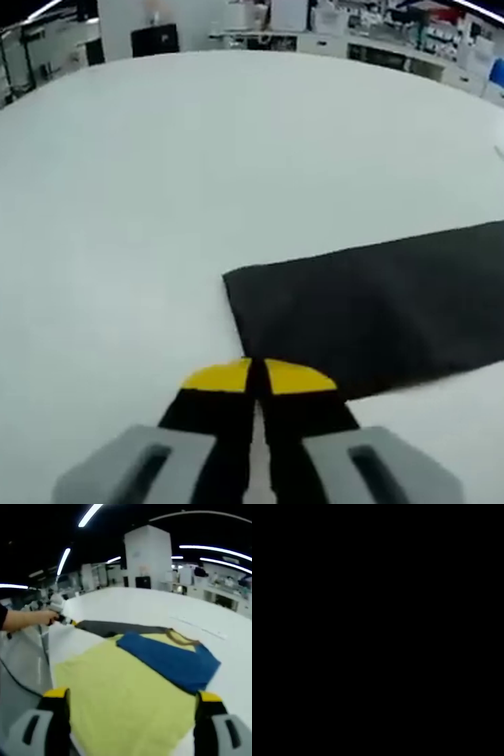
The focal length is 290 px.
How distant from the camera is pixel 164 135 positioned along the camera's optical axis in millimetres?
328

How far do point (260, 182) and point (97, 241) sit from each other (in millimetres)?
148

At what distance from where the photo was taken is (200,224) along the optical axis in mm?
212

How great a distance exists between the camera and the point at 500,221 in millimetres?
207

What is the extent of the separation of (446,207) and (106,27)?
2818mm

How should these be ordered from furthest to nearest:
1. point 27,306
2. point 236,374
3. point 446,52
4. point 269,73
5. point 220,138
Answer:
point 446,52
point 269,73
point 220,138
point 27,306
point 236,374

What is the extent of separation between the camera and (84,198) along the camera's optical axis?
244 mm

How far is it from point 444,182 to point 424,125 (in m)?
0.190

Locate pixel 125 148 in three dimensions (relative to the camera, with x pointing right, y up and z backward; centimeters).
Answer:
(-15.7, 12.7, -31.3)

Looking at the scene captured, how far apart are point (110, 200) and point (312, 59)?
2.701 ft

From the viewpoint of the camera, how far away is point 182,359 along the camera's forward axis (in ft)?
0.461

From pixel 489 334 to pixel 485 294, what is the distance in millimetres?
33

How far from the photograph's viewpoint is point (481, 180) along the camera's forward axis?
26.2 cm

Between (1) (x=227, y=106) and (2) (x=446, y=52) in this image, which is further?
(2) (x=446, y=52)

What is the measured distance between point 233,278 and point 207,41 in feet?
8.458

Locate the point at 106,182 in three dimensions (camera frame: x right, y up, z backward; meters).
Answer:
(-0.150, 0.071, -0.261)

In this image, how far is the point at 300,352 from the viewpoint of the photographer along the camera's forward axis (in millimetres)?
141

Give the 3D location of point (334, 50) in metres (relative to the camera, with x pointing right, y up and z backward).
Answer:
(0.609, 1.491, -1.687)

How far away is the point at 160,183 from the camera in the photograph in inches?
9.92

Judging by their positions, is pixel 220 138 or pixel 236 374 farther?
pixel 220 138

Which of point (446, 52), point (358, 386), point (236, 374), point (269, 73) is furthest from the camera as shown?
point (446, 52)

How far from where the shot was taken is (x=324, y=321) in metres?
0.152

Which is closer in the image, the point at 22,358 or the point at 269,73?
the point at 22,358
